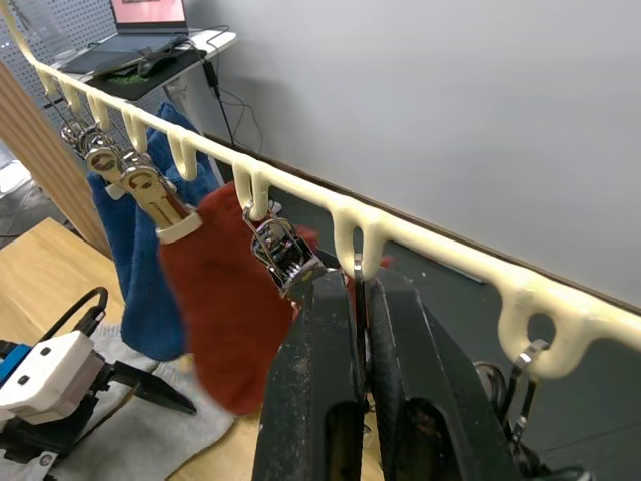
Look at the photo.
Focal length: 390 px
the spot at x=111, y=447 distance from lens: 32.0 cm
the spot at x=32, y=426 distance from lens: 25.0 cm
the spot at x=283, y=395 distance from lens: 6.2 cm
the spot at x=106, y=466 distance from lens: 31.0 cm
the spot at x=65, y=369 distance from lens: 24.6 cm
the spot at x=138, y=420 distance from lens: 33.0 cm
